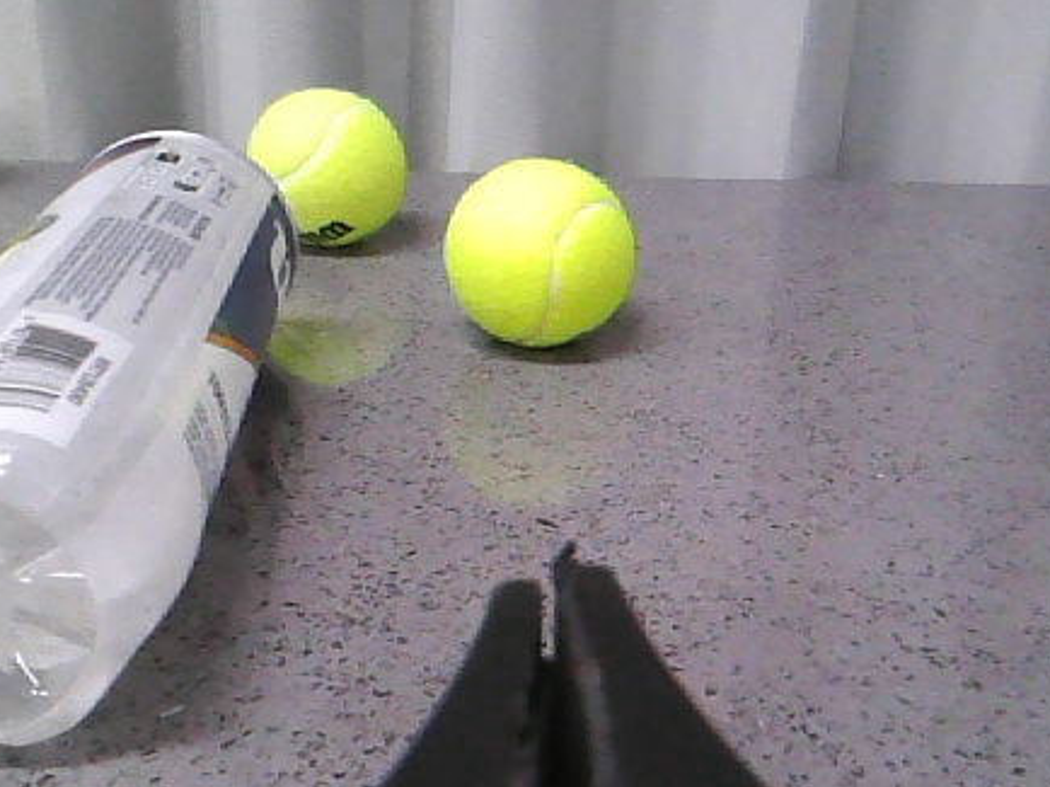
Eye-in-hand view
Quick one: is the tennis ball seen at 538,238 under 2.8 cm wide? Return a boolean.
false

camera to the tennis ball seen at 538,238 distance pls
39.7 cm

